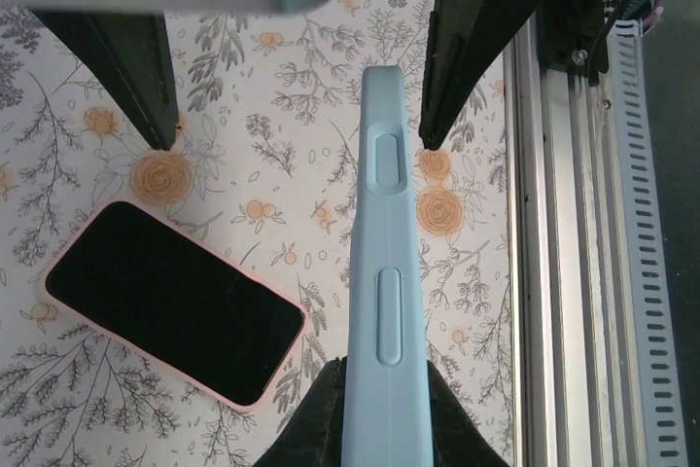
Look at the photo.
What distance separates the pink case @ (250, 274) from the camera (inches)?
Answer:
10.8in.
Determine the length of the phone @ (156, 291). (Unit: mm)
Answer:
149mm.
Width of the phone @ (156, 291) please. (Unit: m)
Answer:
0.072m.
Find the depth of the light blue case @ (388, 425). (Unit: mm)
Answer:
60mm.
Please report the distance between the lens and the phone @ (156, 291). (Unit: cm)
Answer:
25.8cm.
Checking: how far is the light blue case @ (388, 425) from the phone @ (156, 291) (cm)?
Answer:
24.0cm.
